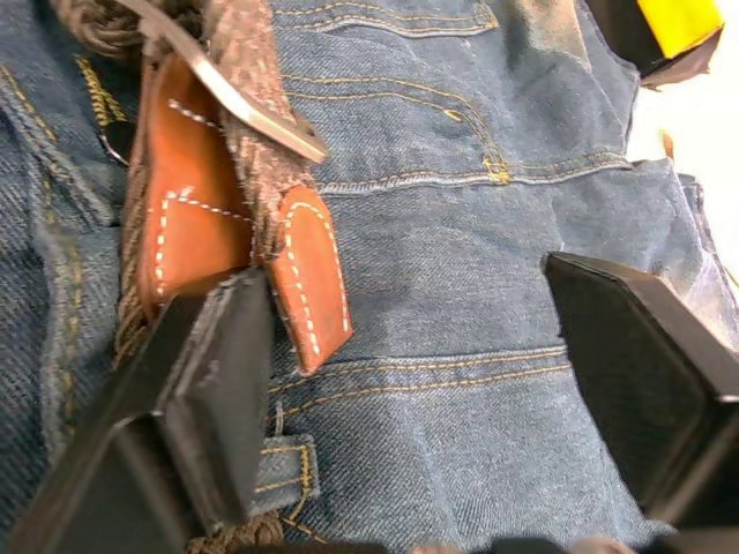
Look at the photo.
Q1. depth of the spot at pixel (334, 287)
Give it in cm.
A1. 11.2 cm

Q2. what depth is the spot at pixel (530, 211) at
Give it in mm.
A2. 216 mm

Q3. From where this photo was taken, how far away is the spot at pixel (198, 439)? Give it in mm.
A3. 61 mm

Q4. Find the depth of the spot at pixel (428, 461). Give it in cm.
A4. 13.0 cm

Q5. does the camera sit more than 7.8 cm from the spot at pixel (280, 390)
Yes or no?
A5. yes

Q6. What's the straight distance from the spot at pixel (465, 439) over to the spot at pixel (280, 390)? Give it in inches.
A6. 2.7 in

